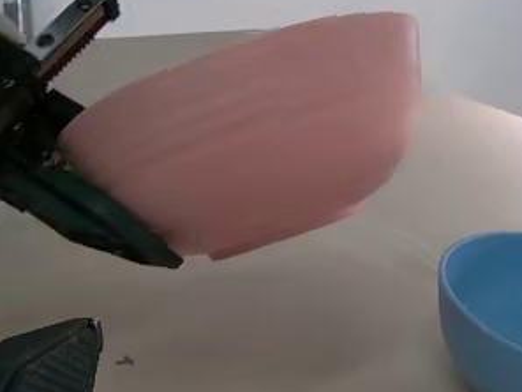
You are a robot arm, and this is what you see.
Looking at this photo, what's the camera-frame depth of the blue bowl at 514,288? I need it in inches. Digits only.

14

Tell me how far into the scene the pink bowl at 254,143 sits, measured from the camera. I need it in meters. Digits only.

0.23

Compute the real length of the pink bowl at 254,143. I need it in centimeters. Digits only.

12

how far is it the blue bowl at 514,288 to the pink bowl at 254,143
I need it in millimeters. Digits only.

200

